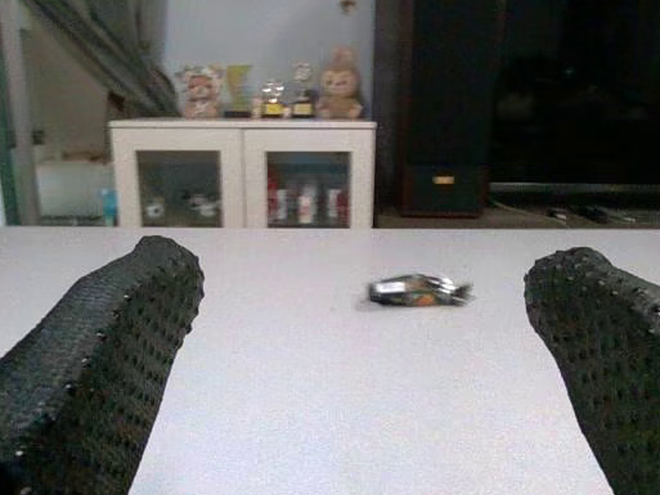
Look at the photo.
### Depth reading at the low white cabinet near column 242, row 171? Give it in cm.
approx. 133.4 cm

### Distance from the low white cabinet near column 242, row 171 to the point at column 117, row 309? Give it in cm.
approx. 129.3 cm

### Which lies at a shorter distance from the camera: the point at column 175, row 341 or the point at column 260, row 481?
the point at column 175, row 341

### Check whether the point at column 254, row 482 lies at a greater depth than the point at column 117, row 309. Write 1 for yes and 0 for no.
1

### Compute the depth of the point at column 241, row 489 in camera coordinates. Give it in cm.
approx. 33.4 cm

